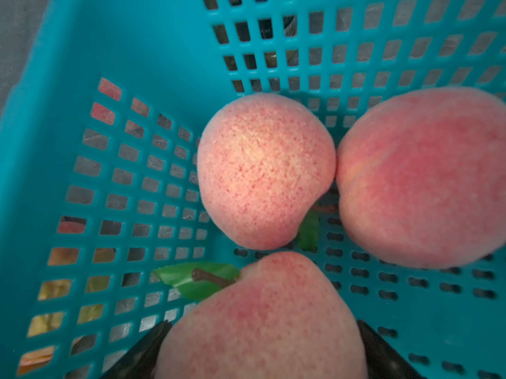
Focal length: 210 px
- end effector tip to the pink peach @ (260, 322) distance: 3 cm
